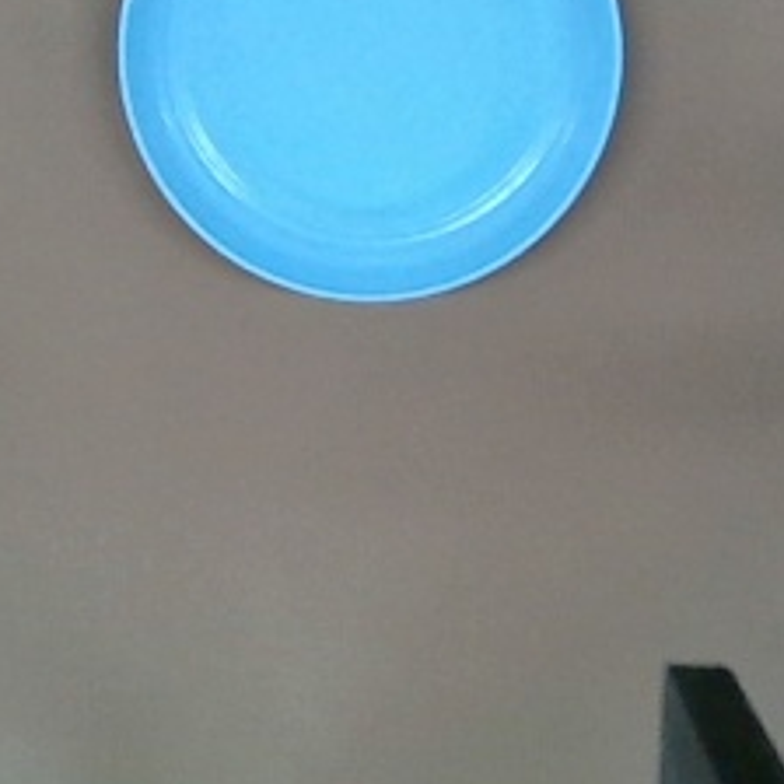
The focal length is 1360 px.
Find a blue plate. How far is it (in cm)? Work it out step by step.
Pixel: (369, 57)
Edge pixels: (120, 52), (621, 52)
Apparent size = 621 - 120 = 501 px
True size ≈ 20.2 cm
Distance = focal length × true size / apparent size = 1360 × 20.2 / 501 = 54.8 cm
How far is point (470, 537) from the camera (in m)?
0.622
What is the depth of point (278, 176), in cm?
57.0
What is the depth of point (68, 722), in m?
0.656
